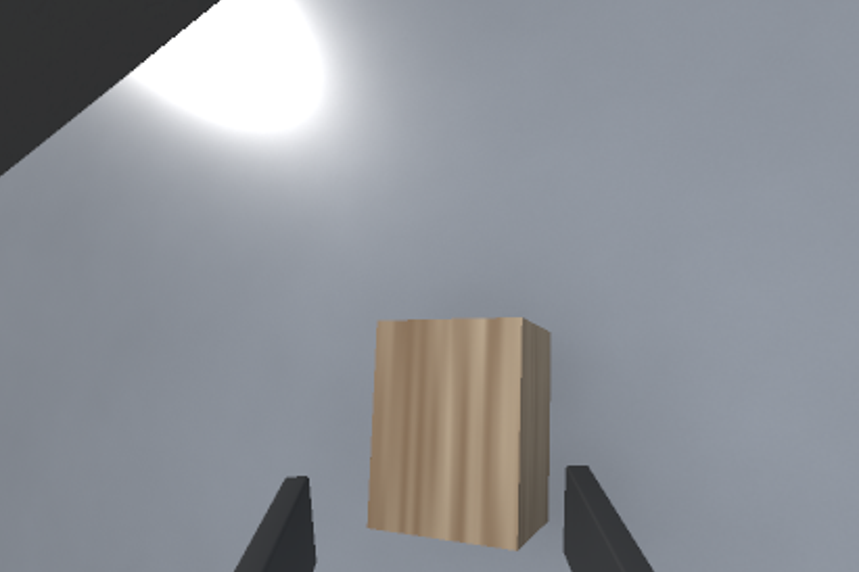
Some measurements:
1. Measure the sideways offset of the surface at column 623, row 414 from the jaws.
right by 41 mm
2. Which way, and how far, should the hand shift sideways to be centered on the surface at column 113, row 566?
left by 105 mm
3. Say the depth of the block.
about 104 mm
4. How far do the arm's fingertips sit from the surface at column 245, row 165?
about 125 mm
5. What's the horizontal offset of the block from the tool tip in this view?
right by 4 mm
